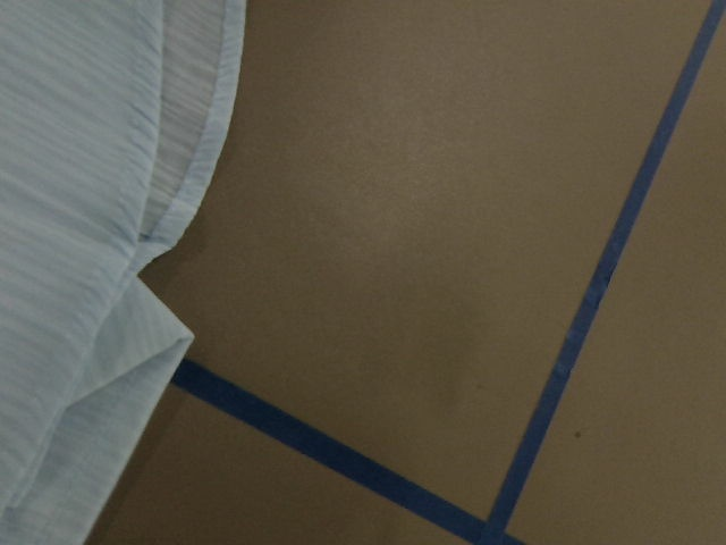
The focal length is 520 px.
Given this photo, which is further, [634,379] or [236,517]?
[634,379]

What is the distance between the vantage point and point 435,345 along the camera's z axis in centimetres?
21.2

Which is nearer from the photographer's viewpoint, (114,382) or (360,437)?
(114,382)

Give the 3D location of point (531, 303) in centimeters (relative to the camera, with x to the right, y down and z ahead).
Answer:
(7.4, 1.5, 23.2)

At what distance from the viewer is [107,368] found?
6.63 inches

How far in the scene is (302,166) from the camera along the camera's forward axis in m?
0.200

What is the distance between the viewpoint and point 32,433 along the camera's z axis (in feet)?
0.526

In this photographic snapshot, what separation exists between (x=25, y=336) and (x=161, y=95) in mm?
92

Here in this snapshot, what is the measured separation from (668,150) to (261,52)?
0.211 m

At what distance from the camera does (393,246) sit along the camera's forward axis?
20.9cm

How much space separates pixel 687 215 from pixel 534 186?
0.320 feet

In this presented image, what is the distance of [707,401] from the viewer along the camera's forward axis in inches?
10.32

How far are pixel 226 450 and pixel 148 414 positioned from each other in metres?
0.029

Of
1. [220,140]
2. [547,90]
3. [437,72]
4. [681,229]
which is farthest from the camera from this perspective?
[681,229]

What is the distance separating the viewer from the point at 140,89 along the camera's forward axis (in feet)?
0.602

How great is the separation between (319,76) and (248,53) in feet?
0.091

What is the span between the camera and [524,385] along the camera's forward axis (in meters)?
0.226

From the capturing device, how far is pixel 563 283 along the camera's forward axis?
23.9cm

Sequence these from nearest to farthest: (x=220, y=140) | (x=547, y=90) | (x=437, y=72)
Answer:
(x=220, y=140)
(x=437, y=72)
(x=547, y=90)

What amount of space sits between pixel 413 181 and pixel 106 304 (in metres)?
0.123

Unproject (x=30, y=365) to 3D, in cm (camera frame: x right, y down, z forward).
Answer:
(-10.2, 2.9, 16.0)

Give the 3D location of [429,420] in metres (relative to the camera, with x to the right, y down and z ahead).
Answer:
(0.026, 0.059, 0.208)

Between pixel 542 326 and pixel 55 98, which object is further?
pixel 542 326
